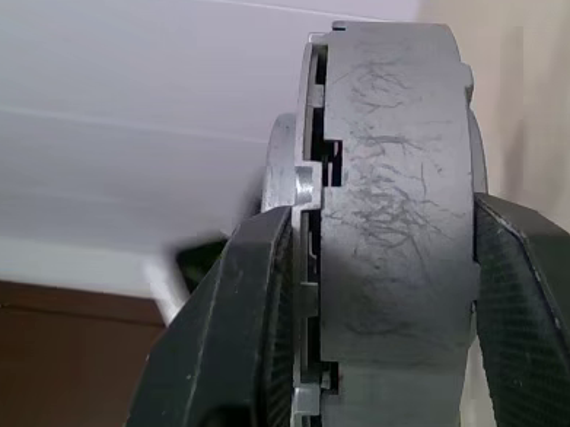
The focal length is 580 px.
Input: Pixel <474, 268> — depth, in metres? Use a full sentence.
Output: The distance between the camera and pixel <474, 268> comes out to 0.089 metres.
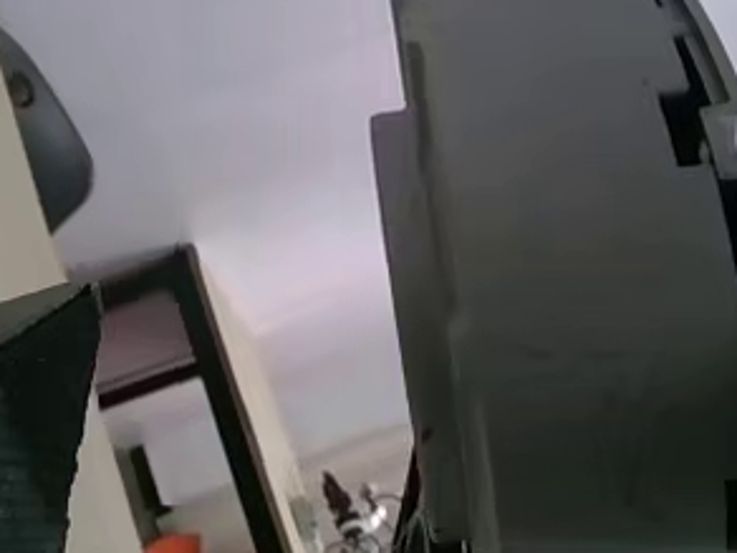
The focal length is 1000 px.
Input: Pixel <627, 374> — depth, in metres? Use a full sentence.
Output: The distance between the camera and pixel <627, 374> comes out to 0.087 metres.
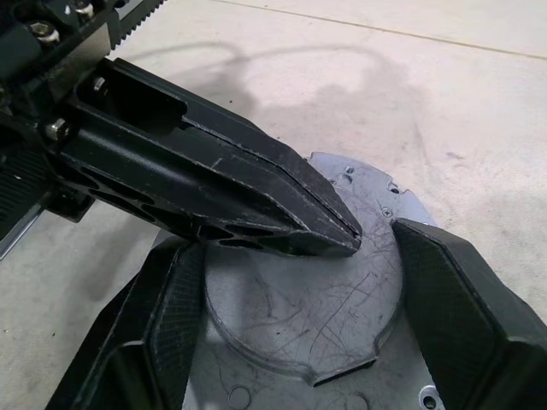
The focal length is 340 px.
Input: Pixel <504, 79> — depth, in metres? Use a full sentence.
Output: The distance between the camera and pixel <504, 79> comes out to 0.179 metres.
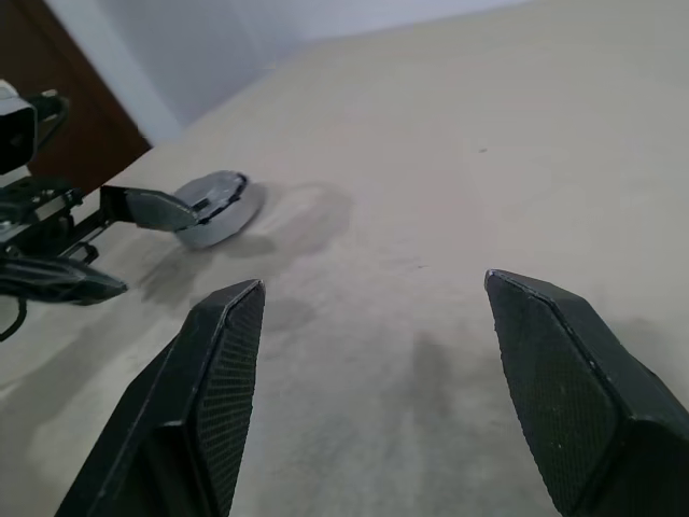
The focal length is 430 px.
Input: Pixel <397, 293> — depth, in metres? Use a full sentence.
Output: The distance between the camera and pixel <397, 293> comes out to 0.256 metres.
